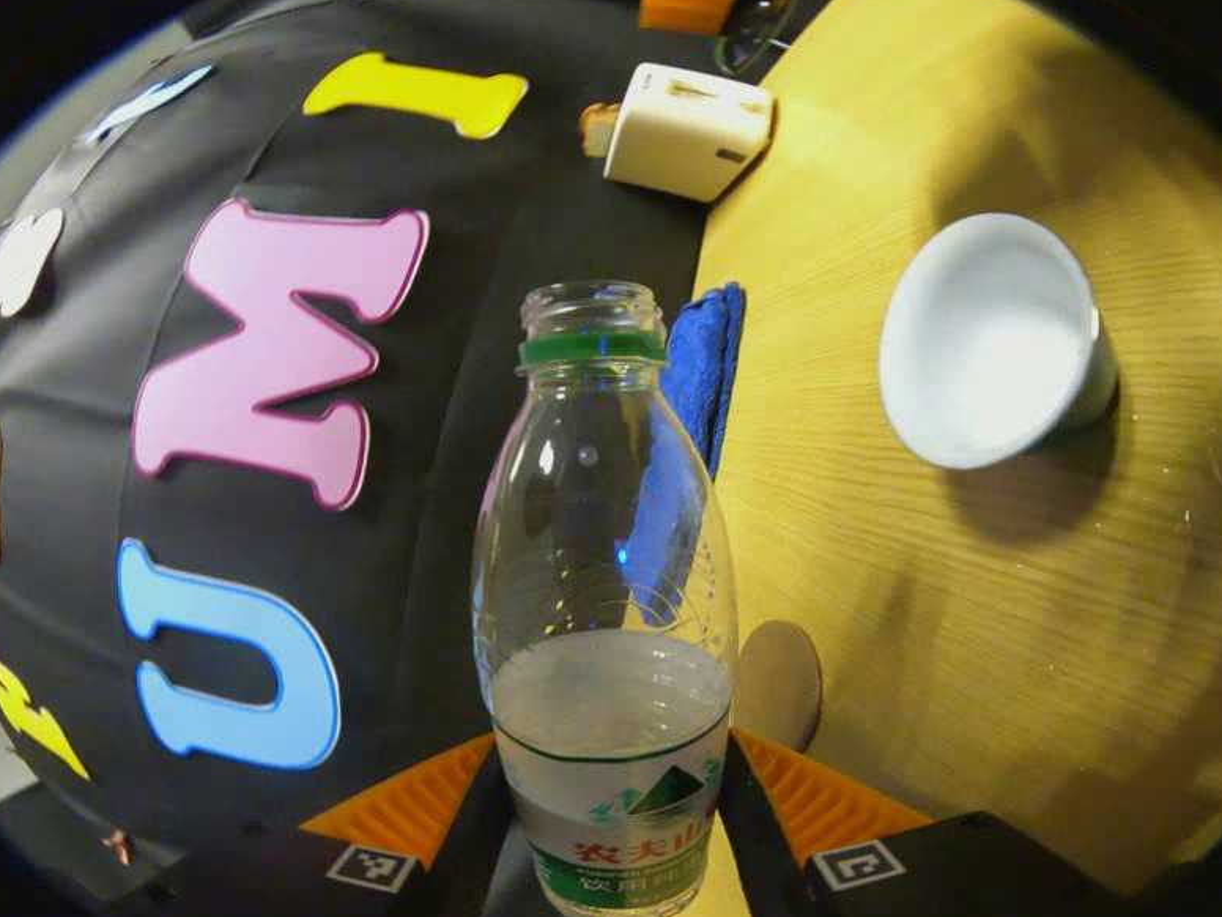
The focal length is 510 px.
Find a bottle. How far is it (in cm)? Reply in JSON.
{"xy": [603, 566], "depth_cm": 9.2}
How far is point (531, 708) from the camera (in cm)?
9.7
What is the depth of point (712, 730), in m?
0.10
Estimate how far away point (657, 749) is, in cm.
9.3
